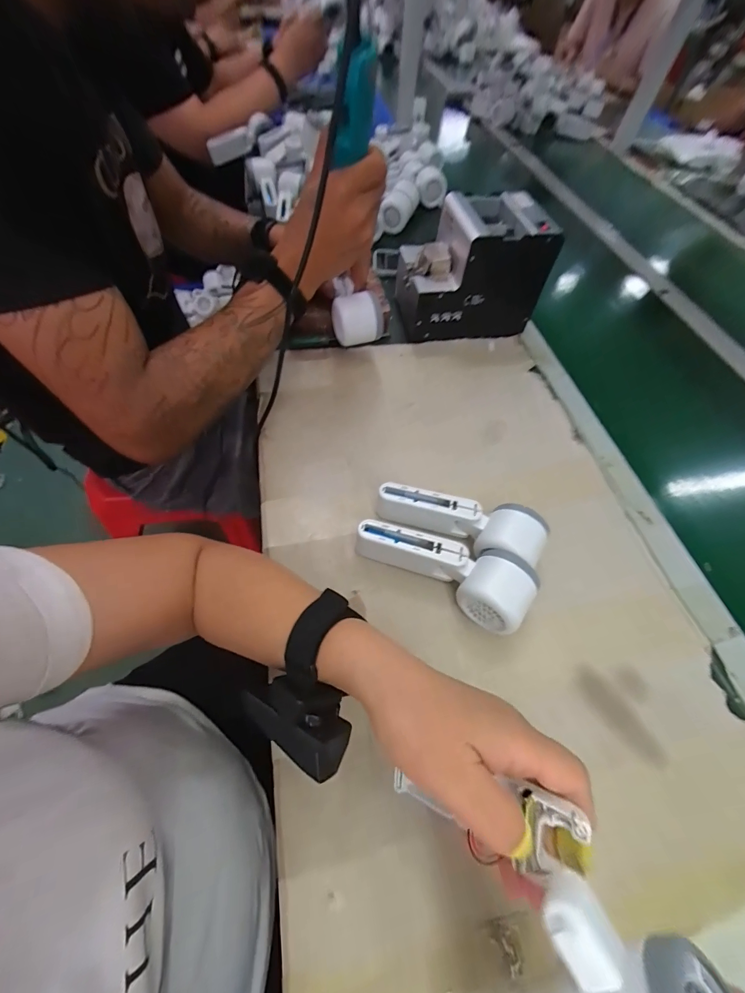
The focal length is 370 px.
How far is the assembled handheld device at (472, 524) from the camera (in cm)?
37.3
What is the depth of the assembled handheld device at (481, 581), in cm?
34.8
